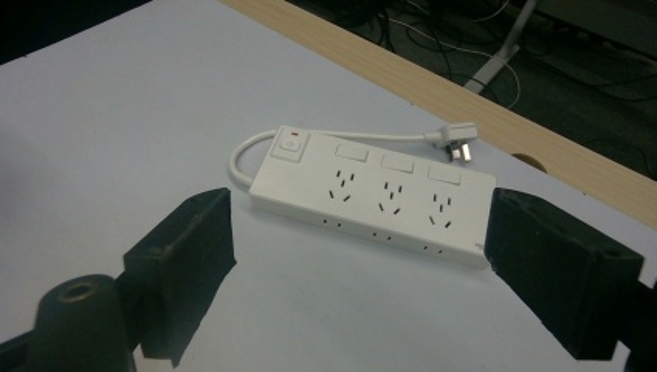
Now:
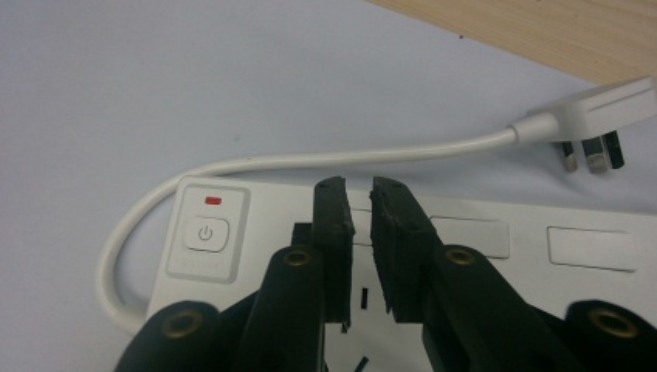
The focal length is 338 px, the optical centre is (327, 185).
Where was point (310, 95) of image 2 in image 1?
[338, 112]
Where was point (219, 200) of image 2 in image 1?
[297, 134]
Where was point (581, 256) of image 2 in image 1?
[440, 177]
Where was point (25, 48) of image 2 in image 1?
[200, 67]
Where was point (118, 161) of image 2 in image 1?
[241, 121]
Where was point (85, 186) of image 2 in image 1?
[224, 127]
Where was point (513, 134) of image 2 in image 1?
[423, 136]
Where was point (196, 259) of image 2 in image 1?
[284, 152]
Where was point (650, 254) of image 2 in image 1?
[465, 181]
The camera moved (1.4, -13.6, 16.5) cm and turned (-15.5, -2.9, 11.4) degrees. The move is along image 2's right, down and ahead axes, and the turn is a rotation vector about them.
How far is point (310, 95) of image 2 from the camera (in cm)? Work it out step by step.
Match in image 1: (338, 112)
Lens distortion: small
With the camera's turn undone = (338, 112) rotated by (15.5, 2.9, -11.4) degrees = (331, 5)
Disparity in y = 5 - 95 = -90 px
Pixels from centre = 5 - 185 = -180 px
Depth = (focal length * move down - pixels from centre * move ahead) / disparity = (338 * (-13.6) - (-180) * 16.5) / (-90) = (-4596.8 - (-2970)) / (-90) = -1626.8 / (-90) = 18.1 cm
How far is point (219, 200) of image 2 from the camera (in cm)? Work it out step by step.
Match in image 1: (297, 134)
Lens distortion: small
With the camera's turn undone = (297, 134) rotated by (15.5, 2.9, -11.4) degrees = (293, 41)
Disparity in y = 41 - 200 = -159 px
Pixels from centre = 41 - 185 = -144 px
Depth = (focal length * move down - pixels from centre * move ahead) / disparity = (338 * (-13.6) - (-144) * 16.5) / (-159) = (-4596.8 - (-2376)) / (-159) = -2220.8 / (-159) = 14.0 cm
